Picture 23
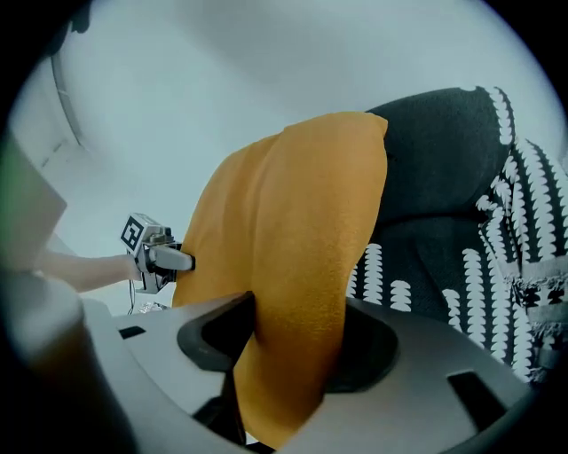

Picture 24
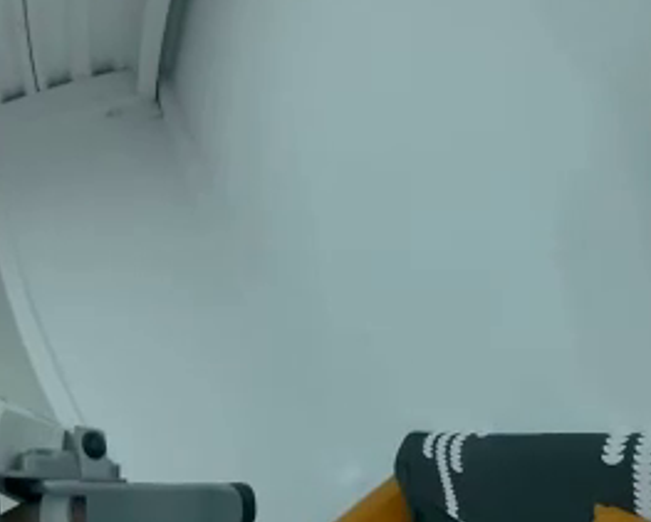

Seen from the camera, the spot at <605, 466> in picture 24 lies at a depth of 18.4 inches.
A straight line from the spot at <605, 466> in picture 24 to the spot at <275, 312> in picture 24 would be 50.9 inches long.
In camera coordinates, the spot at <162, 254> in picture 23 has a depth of 6.9 inches.
